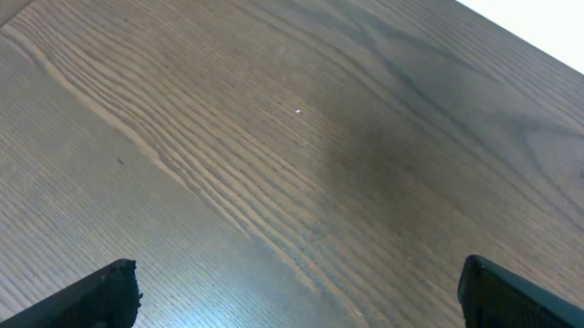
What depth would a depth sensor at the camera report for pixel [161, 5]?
Maybe 381 mm.
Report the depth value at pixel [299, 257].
Roughly 311 mm.
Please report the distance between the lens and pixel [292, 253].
Maybe 312 mm.
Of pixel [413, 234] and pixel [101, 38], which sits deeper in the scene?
Pixel [101, 38], I'd say.
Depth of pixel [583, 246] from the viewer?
About 313 mm from the camera.
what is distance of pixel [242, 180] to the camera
It's 329 mm away.
